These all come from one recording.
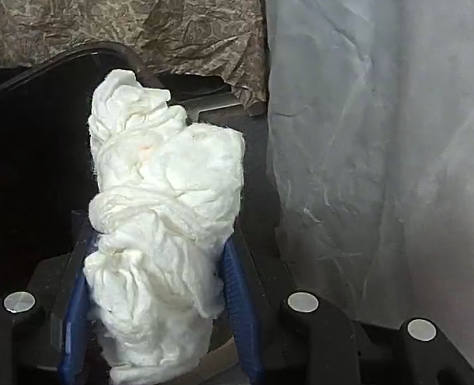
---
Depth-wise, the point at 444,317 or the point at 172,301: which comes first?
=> the point at 172,301
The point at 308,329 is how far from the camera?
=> about 7.5 centimetres
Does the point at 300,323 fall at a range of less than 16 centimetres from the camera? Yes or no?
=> yes
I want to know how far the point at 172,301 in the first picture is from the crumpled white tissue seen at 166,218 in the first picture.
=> about 2.1 centimetres
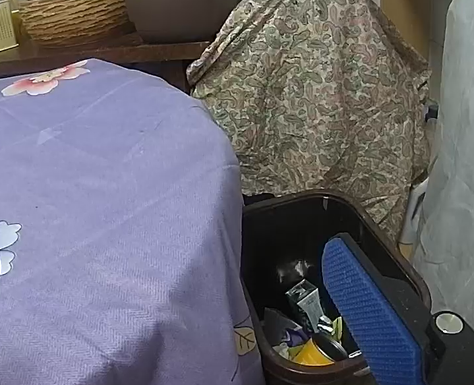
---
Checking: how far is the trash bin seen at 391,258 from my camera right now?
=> about 50.0 centimetres
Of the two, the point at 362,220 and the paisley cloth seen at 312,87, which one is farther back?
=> the paisley cloth seen at 312,87
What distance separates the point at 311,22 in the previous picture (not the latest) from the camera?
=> about 36.0 centimetres
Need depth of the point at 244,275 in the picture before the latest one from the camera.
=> about 9.3 centimetres
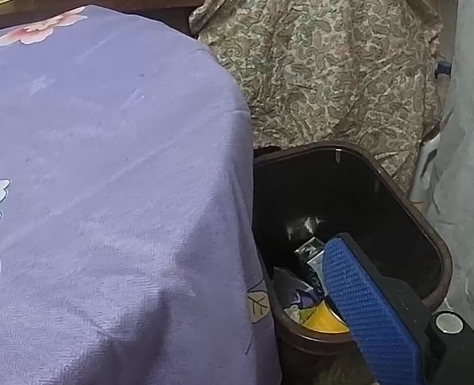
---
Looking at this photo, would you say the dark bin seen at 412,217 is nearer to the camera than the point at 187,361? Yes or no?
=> no
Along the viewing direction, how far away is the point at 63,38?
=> about 50.0 centimetres
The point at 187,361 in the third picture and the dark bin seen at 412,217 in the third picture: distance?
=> about 34.1 centimetres
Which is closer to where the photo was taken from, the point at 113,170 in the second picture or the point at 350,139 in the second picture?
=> the point at 113,170 in the second picture
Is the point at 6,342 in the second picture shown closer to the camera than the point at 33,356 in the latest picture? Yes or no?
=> no
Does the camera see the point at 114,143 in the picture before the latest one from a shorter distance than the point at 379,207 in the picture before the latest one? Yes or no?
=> yes
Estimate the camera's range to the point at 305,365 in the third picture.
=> about 42.2 centimetres
